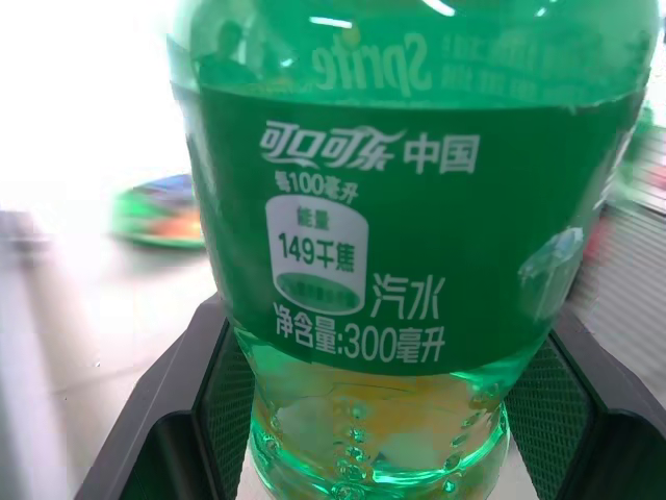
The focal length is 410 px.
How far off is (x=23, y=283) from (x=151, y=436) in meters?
0.442

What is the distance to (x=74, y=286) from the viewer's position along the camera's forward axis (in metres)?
0.393

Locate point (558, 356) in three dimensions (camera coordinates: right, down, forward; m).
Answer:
(0.037, 0.017, 0.067)

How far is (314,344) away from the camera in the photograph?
2.37 inches

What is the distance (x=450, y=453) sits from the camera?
72 mm

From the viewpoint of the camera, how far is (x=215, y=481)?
66 millimetres

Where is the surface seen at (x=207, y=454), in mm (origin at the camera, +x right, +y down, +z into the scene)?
(-19, 31, 63)

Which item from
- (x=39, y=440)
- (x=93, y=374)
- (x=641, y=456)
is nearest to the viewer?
(x=641, y=456)

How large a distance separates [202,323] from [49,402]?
0.293 meters

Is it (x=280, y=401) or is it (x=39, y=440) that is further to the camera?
(x=39, y=440)

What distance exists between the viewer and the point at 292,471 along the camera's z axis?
79 mm

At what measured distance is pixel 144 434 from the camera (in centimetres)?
5.7

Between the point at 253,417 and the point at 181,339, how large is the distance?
21 millimetres

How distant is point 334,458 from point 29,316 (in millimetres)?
396

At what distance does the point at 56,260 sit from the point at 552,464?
487mm

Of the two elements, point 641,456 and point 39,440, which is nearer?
point 641,456

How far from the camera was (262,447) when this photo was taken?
0.082m

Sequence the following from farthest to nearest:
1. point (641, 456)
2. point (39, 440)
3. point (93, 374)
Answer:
point (93, 374) > point (39, 440) > point (641, 456)

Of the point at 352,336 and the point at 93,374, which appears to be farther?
the point at 93,374

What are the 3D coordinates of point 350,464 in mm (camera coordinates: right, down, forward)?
(3, 37, 72)

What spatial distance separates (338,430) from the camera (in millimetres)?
68

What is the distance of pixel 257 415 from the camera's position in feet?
0.254
